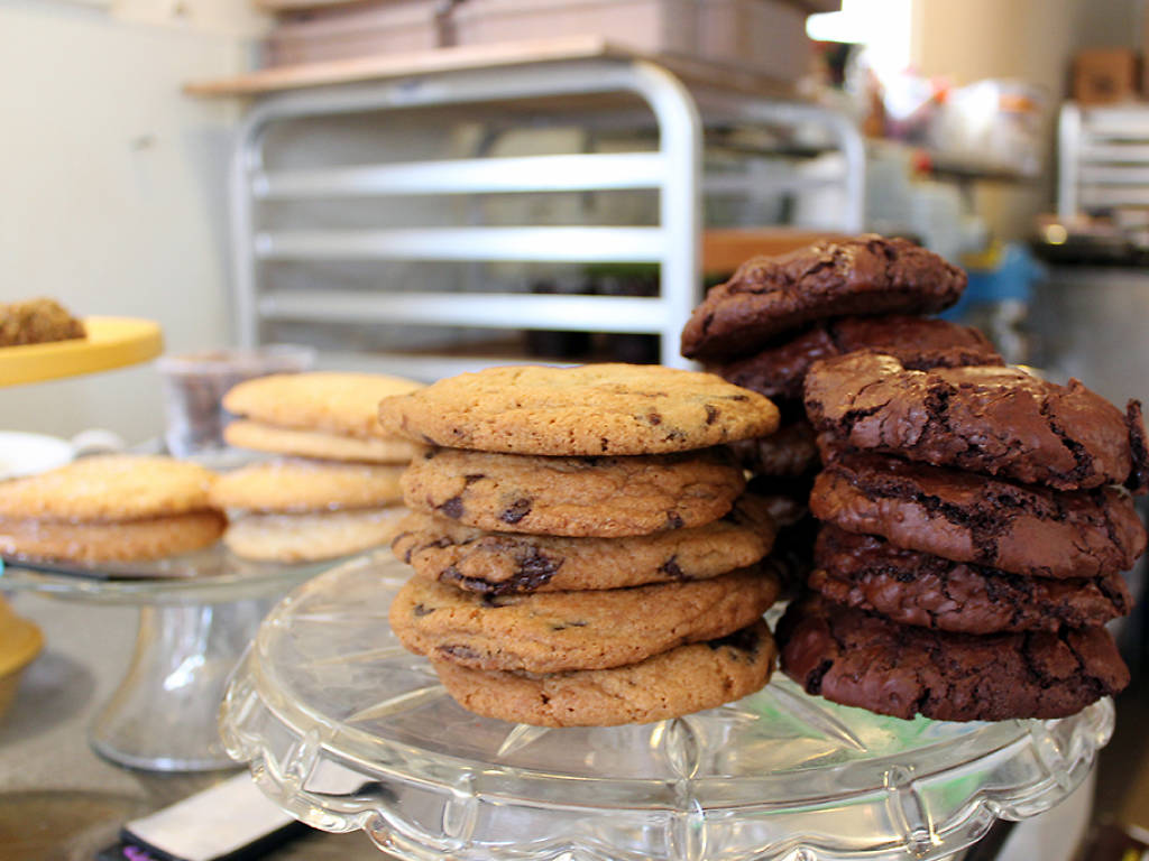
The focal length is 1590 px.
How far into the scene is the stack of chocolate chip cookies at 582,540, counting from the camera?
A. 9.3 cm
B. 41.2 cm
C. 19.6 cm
B.
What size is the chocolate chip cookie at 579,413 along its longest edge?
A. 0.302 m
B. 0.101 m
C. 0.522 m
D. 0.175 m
B.
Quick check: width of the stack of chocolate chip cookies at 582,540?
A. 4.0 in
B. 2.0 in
A.
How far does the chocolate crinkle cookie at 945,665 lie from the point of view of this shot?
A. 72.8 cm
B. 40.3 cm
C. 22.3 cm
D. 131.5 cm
B.
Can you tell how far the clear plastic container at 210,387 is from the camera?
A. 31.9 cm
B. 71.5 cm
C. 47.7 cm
B.
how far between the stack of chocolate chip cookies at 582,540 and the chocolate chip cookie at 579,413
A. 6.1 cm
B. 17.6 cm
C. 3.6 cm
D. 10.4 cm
C.
